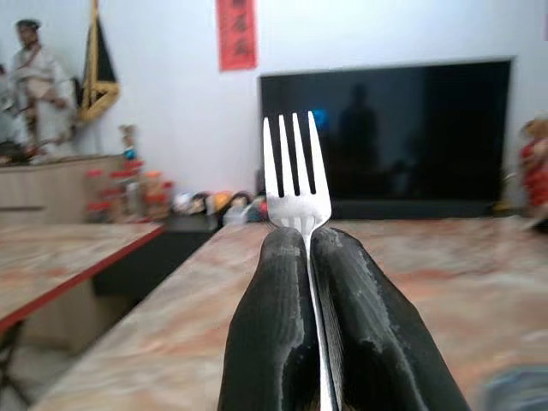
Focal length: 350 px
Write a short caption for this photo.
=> Gripper holding a fork upright indoors
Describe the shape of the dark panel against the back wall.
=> It is a wide rectangle.
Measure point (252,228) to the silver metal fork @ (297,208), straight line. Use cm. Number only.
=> 78.7
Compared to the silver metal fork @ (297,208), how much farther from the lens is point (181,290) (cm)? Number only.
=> 42.4
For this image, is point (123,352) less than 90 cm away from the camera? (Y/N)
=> Y
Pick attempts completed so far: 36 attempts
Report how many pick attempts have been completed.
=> 36 pick attempts have been completed so far.
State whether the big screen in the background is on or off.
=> The screen looks switched off, as it is dark and only shows reflections.
